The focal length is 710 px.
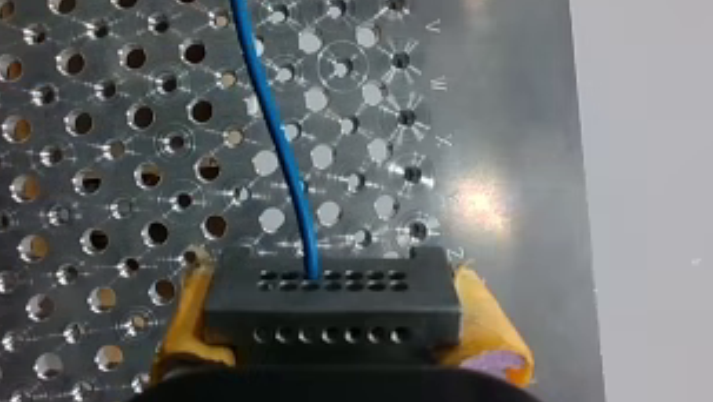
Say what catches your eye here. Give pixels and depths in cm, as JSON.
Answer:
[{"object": "silver perforated metal counter", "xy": [507, 48], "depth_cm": 25.1}]

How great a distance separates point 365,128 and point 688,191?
120 mm

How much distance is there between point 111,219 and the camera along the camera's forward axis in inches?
9.24

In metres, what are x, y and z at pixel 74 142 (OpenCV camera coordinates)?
(-0.094, -0.020, 0.232)

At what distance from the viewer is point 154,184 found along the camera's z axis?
9.37 inches

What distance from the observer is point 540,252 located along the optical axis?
0.257 m

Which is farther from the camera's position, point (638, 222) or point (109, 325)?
point (638, 222)

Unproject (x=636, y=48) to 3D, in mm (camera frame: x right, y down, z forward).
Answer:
(100, -55, 259)

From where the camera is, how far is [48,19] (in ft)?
0.751

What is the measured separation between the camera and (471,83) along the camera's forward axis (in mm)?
250

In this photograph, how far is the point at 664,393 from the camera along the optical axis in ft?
0.878

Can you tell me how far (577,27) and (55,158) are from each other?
186 mm

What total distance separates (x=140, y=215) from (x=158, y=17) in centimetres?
6.7

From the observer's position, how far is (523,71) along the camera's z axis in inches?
9.95

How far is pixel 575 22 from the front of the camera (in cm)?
25.6

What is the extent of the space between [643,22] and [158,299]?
19.7cm

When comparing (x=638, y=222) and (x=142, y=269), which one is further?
(x=638, y=222)
